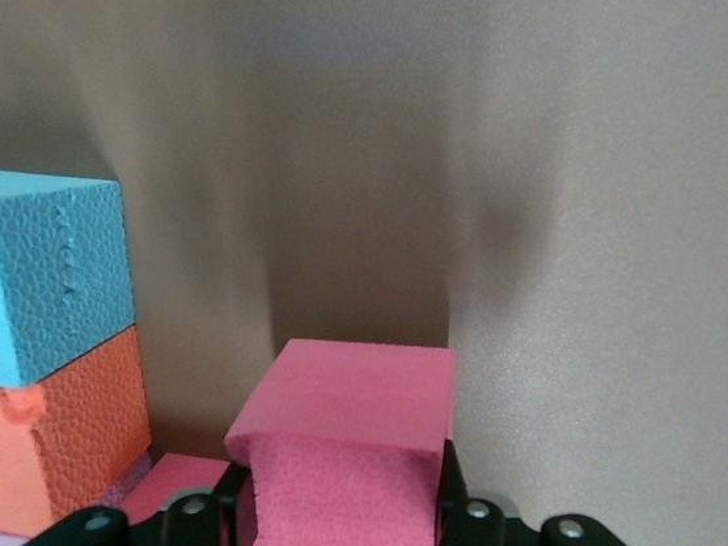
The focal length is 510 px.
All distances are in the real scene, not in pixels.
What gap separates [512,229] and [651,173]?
46 mm

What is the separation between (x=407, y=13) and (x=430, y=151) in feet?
0.141

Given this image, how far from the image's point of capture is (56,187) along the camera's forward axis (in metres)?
0.173

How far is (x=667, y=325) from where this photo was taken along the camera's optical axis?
6.71 inches

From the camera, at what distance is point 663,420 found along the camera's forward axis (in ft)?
0.590

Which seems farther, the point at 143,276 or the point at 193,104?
the point at 143,276

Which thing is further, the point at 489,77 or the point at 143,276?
the point at 143,276

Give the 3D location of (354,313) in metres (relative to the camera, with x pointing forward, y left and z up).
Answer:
(0.192, 0.004, -0.015)

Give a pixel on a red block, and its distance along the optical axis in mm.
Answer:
[345, 468], 127 mm

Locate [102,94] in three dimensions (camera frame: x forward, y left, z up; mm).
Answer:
(189, 95, 65)

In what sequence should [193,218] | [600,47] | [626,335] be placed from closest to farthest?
[600,47] → [626,335] → [193,218]

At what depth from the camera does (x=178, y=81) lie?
0.182 m

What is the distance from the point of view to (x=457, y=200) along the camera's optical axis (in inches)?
6.82

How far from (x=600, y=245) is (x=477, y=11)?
0.085 meters

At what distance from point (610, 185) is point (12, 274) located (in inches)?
7.36

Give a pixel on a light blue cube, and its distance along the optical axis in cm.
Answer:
[37,278], 16.2 cm

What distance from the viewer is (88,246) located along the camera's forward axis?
18.3 cm

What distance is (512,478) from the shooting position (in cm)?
19.8

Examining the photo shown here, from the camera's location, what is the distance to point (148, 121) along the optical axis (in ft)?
0.617
